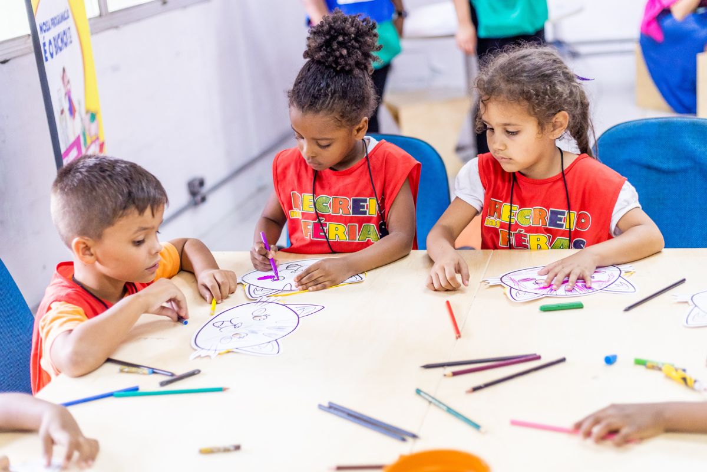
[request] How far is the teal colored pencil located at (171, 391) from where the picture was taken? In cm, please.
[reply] 161 cm
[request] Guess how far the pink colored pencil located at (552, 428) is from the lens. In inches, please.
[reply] 57 in
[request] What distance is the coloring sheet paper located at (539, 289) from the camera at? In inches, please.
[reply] 73 in
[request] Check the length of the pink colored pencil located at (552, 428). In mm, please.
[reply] 160 mm
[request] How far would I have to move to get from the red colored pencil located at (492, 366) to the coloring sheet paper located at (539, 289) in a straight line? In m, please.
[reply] 0.29 m
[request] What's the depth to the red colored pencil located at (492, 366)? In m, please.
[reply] 1.60 m
